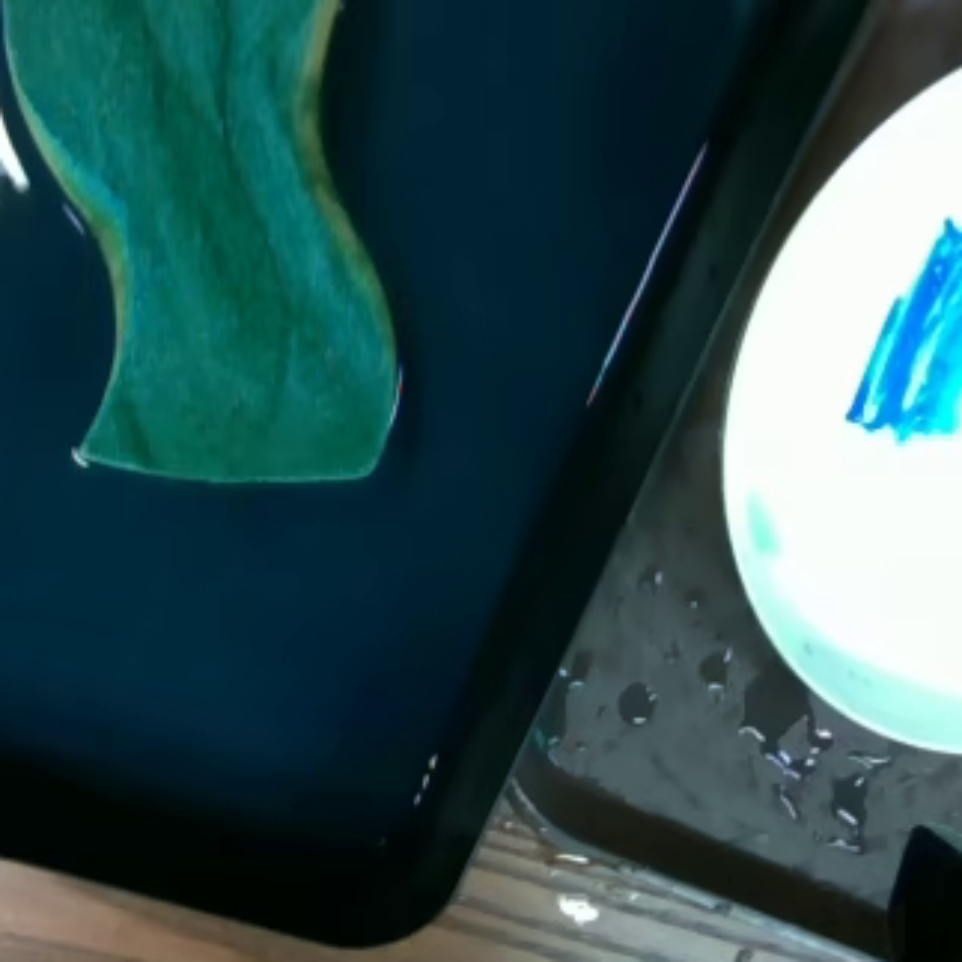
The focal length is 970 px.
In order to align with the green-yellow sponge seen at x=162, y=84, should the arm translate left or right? left
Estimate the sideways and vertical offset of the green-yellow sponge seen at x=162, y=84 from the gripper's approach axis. 0.048 meters left, 0.069 meters up
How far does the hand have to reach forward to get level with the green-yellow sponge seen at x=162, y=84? approx. 0.137 meters
